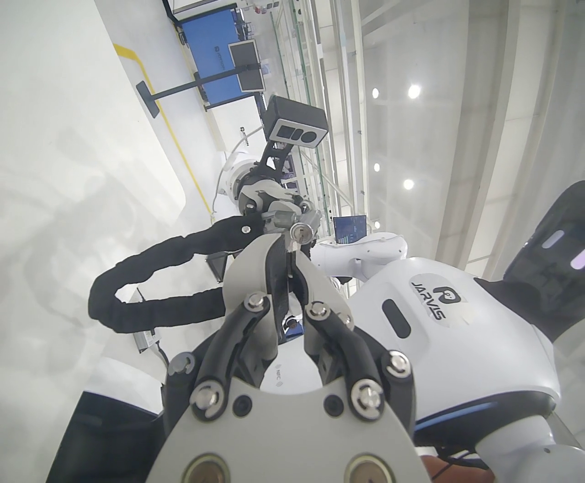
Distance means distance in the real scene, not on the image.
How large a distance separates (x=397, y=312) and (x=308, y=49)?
628.5cm

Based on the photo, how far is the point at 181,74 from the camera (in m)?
3.271

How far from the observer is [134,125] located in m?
0.471

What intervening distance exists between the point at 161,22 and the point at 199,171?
2.211m

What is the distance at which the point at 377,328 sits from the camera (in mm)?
342

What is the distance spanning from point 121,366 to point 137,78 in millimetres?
2595

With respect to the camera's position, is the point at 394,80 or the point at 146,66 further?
the point at 394,80

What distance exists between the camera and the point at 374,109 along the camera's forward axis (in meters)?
4.708

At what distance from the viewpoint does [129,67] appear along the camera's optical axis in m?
1.895

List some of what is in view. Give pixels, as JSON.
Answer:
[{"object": "keyhole", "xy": [302, 235]}]

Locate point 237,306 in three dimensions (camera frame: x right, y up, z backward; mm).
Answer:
(-21, -23, -89)

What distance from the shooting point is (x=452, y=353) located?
258 mm

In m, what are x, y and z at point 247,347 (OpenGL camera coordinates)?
(-0.016, -0.037, -0.083)

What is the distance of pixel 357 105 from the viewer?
15.571 feet

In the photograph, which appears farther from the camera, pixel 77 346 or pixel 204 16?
pixel 204 16

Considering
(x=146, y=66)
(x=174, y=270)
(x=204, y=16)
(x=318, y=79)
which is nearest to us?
(x=174, y=270)

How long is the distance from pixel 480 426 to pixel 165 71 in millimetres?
4021

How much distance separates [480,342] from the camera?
0.254 m
